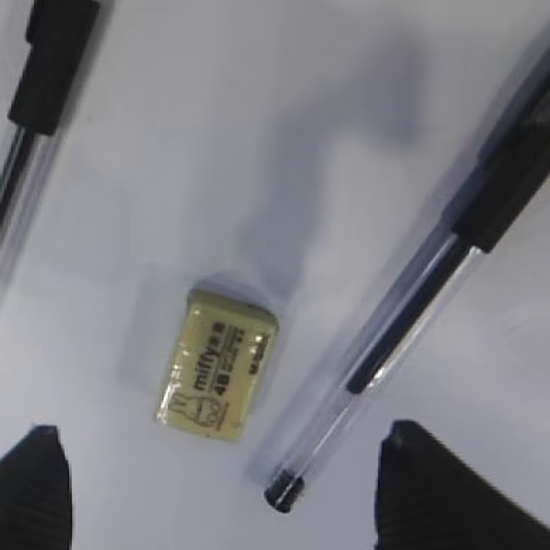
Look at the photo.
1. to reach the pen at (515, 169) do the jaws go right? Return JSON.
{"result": true}
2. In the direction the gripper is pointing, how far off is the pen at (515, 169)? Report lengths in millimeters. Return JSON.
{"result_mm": 51}
